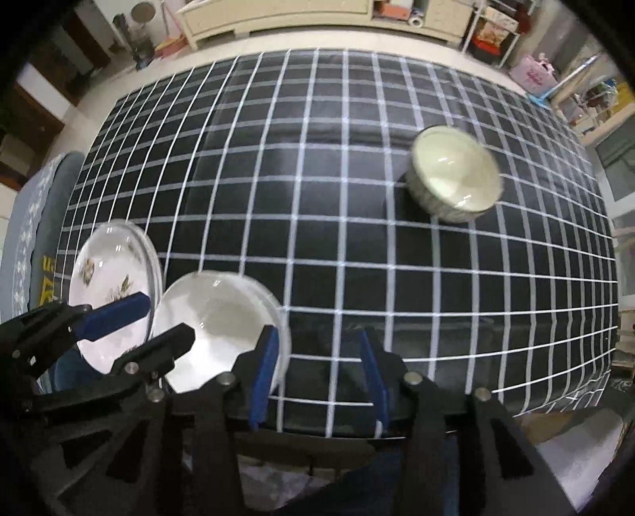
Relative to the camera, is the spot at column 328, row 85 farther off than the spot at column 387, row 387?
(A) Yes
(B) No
A
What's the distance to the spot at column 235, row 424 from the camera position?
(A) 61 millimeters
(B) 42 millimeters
A
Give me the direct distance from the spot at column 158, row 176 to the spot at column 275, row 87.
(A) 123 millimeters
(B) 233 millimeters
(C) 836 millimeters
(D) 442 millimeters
B
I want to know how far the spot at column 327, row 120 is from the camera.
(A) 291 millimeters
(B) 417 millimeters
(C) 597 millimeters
A
